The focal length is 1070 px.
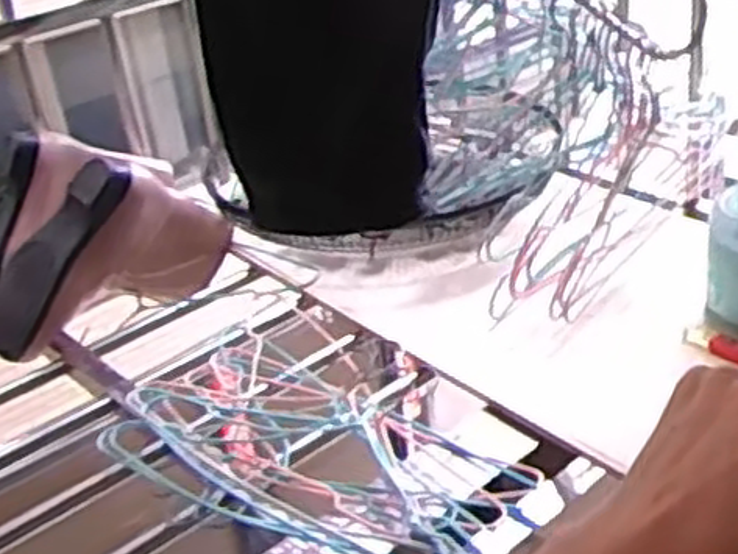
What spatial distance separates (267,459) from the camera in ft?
3.128

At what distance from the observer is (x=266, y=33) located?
80.9 centimetres

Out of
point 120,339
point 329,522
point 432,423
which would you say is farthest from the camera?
point 120,339

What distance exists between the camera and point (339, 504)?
896 millimetres

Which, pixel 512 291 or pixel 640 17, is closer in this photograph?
pixel 512 291

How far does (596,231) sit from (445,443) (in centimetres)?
28.0

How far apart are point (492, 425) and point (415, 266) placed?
0.277m

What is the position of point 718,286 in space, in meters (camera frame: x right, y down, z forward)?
(0.339, 0.009, 1.013)

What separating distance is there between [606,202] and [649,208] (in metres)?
0.068

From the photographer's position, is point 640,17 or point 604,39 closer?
point 604,39

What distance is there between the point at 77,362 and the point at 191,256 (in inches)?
7.63

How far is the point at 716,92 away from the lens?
1199 millimetres

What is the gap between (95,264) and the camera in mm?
1169

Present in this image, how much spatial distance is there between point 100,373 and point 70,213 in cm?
18.2

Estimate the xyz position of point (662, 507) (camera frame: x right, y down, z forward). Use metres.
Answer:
(0.115, 0.091, 0.414)

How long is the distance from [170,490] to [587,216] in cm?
48.0

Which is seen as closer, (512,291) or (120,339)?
(512,291)

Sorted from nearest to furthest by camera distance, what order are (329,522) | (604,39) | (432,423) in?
(329,522), (432,423), (604,39)

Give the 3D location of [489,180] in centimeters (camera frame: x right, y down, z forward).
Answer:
(13.7, -11.0, 120.9)

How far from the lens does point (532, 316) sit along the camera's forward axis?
41.88 inches

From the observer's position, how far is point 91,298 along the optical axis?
1180mm

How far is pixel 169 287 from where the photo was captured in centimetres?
127.7

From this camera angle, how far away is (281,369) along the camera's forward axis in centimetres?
110.0
